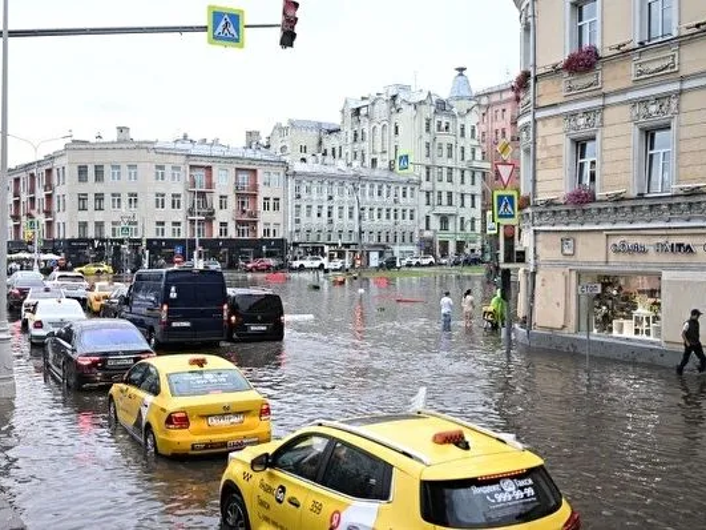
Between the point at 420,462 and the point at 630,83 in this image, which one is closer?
the point at 420,462

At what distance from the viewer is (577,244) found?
23.6 m

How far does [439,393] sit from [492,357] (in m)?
6.44

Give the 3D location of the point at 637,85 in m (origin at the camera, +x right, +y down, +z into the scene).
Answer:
(7.44, -4.68, 21.54)

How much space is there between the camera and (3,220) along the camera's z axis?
1678 centimetres

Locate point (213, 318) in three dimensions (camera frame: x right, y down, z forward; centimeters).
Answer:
(-411, 158, 2399)

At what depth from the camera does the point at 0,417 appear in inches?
569

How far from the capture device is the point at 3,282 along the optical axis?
16706mm

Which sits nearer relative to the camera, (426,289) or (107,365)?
(107,365)

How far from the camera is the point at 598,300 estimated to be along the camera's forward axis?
23.6 metres

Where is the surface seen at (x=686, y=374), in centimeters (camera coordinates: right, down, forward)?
(796, 262, 1967)

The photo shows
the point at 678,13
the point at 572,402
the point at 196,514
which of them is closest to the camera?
the point at 196,514

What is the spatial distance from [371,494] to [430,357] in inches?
671

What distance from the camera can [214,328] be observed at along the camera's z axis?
24.1 metres

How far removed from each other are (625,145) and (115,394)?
15085 millimetres

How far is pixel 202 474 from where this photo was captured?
35.7 feet

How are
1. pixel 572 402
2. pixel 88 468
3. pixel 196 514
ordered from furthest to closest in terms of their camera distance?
1. pixel 572 402
2. pixel 88 468
3. pixel 196 514

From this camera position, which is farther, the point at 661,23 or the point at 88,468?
the point at 661,23

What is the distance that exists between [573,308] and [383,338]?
6.82 m

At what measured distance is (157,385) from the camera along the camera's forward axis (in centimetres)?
1202

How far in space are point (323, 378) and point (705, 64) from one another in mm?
11835

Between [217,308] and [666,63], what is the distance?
1390cm

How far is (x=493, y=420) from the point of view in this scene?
47.4ft
